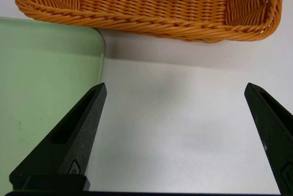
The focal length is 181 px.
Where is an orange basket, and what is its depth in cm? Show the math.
Position in the image: (152, 23)
Edge pixels: (34, 19), (281, 19)
Size in the image = 281 - 34 = 247 px
Actual size: about 27.0 cm
Distance = focal length * actual size / size in the image = 181 * 27.0 / 247 = 19.8 cm
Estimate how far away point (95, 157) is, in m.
0.256
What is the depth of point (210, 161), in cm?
25.9
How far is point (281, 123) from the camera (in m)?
0.081
